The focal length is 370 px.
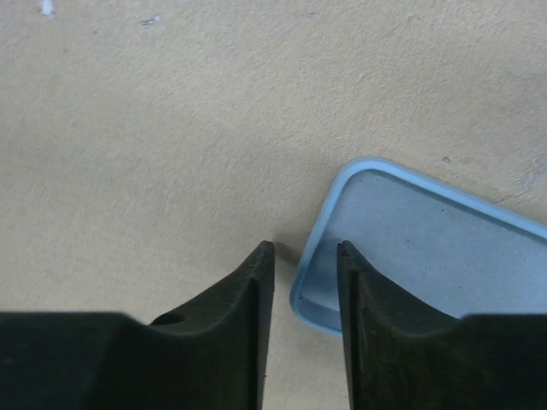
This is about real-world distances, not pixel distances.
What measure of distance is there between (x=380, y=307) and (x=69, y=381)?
0.063 m

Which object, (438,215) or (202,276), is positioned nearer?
(438,215)

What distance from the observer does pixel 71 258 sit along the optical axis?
0.171 meters

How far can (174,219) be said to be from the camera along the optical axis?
15.8cm

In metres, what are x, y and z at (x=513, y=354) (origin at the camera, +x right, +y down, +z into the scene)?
(0.021, 0.013, 0.030)

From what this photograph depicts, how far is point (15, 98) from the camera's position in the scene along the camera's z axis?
0.150 m

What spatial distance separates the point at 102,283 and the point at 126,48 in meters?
0.101

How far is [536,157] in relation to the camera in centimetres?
12.9

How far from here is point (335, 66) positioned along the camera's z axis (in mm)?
129

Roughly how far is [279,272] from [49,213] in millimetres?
100

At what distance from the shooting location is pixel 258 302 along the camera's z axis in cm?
9.2

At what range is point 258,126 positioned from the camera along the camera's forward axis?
0.460ft

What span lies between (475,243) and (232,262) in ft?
0.331

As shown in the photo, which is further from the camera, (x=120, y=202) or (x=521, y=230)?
(x=120, y=202)

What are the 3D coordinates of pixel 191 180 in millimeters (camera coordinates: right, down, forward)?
(-32, -10, 151)

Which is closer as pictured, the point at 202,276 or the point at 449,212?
the point at 449,212

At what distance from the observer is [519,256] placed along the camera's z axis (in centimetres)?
14.0

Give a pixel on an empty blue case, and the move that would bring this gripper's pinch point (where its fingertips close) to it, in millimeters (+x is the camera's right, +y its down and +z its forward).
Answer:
(487, 266), offset (75, 7, -5)
